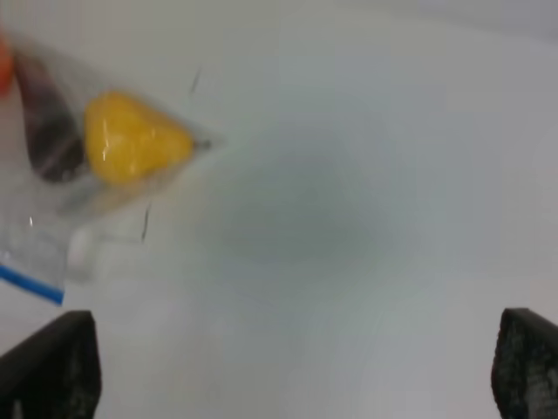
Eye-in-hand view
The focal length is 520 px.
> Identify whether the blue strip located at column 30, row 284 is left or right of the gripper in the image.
left
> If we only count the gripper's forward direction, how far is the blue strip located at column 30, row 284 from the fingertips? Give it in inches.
10.6
